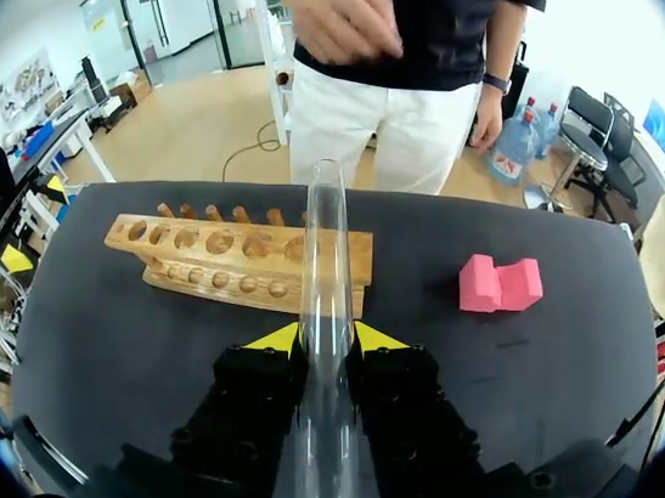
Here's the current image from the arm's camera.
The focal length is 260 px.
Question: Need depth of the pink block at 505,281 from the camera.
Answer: about 21.1 cm

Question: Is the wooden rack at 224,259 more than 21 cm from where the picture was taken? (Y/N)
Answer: N

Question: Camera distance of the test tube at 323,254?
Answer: about 11.3 cm

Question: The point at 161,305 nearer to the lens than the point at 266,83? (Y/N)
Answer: Y

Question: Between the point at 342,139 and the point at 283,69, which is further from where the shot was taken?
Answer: the point at 283,69

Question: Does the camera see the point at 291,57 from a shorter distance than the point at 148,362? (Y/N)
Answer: N

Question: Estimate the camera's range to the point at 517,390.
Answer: about 17.1 cm

